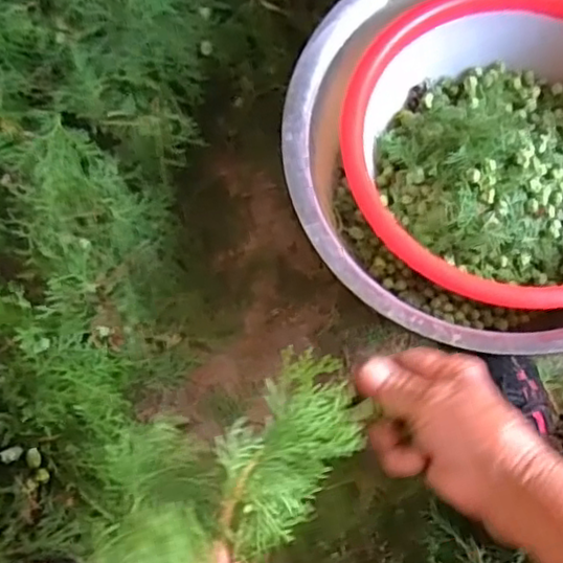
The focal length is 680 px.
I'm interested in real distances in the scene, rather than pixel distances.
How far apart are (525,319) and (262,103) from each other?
40.3 cm

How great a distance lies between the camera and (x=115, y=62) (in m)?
0.848

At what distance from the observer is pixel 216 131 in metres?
0.862

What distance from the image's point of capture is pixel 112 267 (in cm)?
79.6

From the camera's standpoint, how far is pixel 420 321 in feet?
2.082

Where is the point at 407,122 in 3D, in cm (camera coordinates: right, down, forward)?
(14.5, -16.9, 79.7)

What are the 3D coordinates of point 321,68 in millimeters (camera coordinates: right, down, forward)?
(46, -210, 752)

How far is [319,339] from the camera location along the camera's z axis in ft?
2.628

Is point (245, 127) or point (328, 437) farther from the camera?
point (245, 127)

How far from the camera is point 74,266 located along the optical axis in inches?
30.25

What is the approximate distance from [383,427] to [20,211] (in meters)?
0.541

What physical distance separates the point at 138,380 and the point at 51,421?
106 mm

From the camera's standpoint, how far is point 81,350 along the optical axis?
29.07 inches

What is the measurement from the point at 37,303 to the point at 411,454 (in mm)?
532

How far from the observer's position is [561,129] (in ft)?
2.599

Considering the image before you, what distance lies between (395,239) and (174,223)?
0.891 ft

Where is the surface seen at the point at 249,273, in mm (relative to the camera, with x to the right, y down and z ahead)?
(-35, -2, 832)

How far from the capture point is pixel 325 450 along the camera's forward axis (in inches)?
13.94

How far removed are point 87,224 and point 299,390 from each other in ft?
1.690
